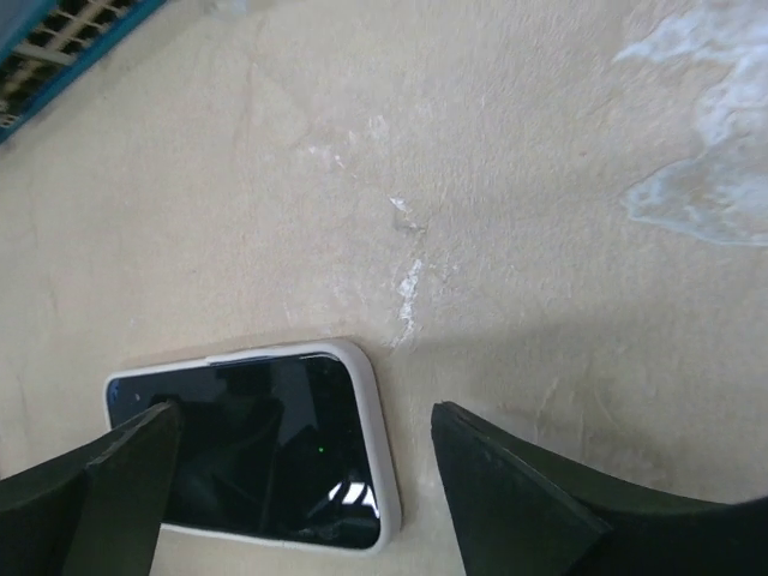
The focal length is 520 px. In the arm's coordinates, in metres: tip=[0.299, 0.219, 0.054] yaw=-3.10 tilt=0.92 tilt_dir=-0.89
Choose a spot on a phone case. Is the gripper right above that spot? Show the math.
Phone case: at (340, 348)
Where the gripper would land: (369, 363)
Gap right in the picture ≈ -0.009 m
Gap up in the picture ≈ 0.004 m
Picture right, in the arm's axes = (cos(yaw), sin(yaw)) = (cos(-3.10), sin(-3.10)) = (-0.999, -0.042)
Picture up, in the arm's axes = (-sin(yaw), cos(yaw)) = (0.042, -0.999)
Move = gap right × picture right + gap up × picture up = -0.009 × (-0.999, -0.042) + 0.004 × (0.042, -0.999) = (0.009, -0.004) m
New position = tip + move = (0.299, 0.219) + (0.009, -0.004) = (0.308, 0.215) m
Distance to move = √(0.009² + (-0.004)²) = 0.010 m
Lined up (within 0.02 m)? 0.010 < 0.02, so yes
